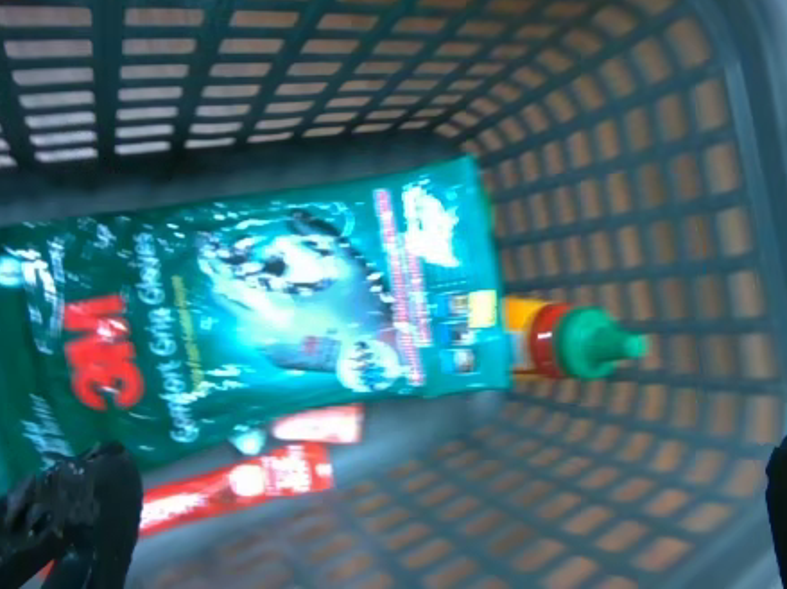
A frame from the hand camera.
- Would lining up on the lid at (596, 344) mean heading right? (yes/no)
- Yes
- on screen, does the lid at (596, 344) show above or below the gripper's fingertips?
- Above
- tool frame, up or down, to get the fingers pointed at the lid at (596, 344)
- Down
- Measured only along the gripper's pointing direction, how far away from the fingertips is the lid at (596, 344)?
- 19.4 cm
